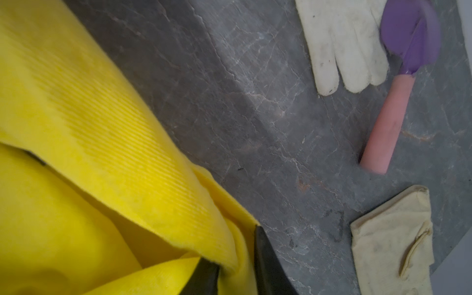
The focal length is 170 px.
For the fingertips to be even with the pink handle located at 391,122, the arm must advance 10.8 cm.
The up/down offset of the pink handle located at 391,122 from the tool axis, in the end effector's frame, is 2.7 cm up.
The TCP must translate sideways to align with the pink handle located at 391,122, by 16.5 cm to the right.
